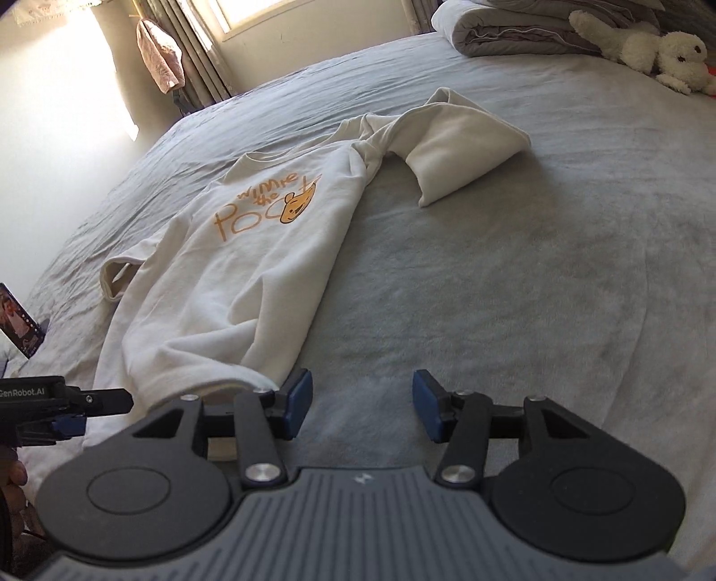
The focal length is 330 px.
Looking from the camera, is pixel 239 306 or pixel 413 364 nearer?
pixel 413 364

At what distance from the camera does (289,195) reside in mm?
348

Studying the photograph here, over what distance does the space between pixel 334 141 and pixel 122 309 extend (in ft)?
1.11

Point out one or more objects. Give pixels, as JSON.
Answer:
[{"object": "sweatshirt", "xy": [251, 277]}]

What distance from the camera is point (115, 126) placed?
158.9 cm

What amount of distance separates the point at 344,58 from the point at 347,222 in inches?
49.66

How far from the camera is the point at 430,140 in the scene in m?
0.27

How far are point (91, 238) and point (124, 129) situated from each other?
5.584ft

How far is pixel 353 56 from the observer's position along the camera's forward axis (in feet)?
3.44

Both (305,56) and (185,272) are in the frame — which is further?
(305,56)

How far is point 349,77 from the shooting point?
75.7cm

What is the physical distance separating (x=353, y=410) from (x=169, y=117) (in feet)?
9.41

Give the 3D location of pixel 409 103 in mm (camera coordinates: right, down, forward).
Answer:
(76, -304, 455)

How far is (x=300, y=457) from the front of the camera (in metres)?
0.16

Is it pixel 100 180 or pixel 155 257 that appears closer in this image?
pixel 155 257

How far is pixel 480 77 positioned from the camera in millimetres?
467

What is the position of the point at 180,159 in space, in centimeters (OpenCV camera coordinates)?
(-51.5, -39.2, 79.0)

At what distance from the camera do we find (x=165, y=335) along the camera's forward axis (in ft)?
0.81
